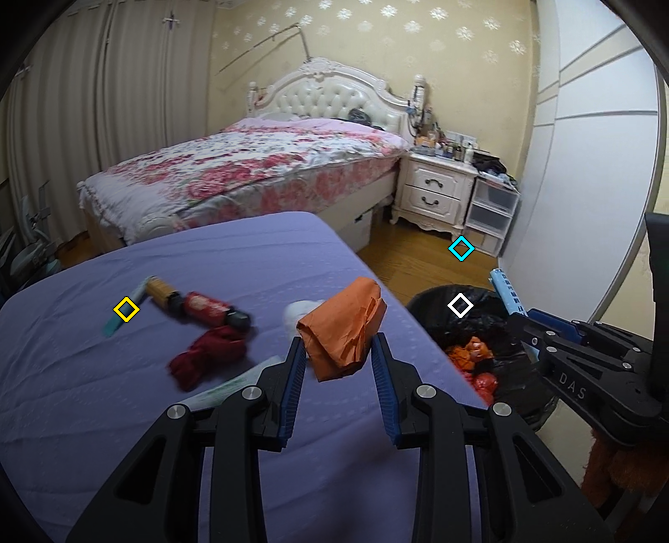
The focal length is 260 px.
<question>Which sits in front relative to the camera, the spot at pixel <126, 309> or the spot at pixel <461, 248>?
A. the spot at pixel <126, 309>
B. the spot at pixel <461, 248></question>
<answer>A.</answer>
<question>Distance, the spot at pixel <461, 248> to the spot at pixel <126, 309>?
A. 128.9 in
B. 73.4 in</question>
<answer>B.</answer>
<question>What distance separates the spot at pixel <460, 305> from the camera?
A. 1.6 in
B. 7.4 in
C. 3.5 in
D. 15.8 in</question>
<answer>D.</answer>
